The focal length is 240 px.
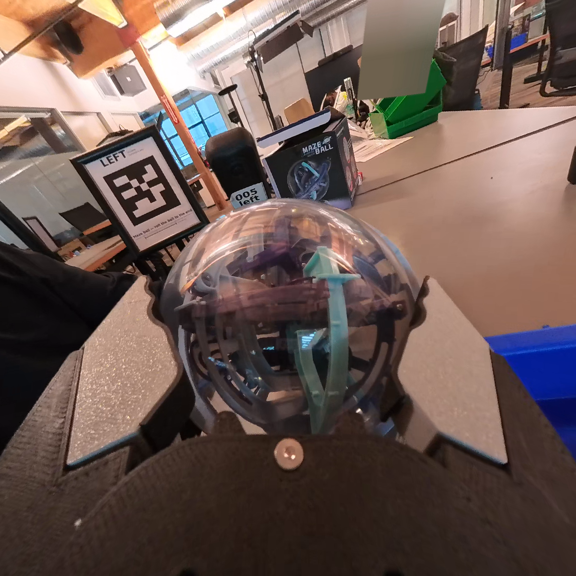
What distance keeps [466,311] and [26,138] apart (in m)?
5.260

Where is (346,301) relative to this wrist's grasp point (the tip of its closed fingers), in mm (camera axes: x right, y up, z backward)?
(28, -20, 39)

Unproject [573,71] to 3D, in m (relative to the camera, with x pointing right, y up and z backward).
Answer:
(2.098, 1.594, -1.778)

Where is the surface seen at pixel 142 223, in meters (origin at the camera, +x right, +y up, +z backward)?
(-0.436, 0.194, -0.721)

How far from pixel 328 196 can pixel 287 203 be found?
0.460 m

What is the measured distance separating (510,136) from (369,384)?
738 mm

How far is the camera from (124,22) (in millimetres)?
3725

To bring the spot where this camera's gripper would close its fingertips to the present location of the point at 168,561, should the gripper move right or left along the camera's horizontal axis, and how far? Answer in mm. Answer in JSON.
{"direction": "left", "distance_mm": 18}

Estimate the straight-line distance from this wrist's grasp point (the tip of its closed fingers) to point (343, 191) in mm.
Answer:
460

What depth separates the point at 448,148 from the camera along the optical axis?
64.1 centimetres

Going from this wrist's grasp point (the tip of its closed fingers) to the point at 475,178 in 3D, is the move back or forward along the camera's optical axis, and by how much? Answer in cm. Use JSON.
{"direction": "forward", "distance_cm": 30.0}

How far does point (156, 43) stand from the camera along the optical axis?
4532 mm

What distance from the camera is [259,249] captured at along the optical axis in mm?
126

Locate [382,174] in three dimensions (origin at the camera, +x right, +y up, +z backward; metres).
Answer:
(0.264, 0.318, -0.678)

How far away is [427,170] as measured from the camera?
57.8 centimetres

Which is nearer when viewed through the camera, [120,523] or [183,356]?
[120,523]

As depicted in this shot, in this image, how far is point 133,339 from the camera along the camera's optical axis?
0.082 meters

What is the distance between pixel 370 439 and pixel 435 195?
0.523m

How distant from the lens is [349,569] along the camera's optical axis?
37mm

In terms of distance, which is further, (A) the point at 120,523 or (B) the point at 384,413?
(B) the point at 384,413

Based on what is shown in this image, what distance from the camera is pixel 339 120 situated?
54.7cm

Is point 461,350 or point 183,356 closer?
point 461,350

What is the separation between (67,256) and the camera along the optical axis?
3.334 meters

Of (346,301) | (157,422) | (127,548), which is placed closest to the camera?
(127,548)

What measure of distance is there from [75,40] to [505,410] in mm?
6505

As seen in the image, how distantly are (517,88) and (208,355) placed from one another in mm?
6663

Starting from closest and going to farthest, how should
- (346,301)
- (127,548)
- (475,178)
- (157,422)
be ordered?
1. (127,548)
2. (157,422)
3. (346,301)
4. (475,178)
